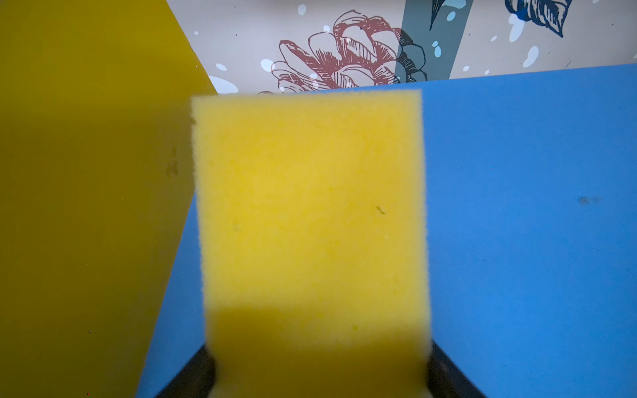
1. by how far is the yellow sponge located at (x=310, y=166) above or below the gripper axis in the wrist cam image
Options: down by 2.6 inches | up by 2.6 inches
up by 2.6 inches
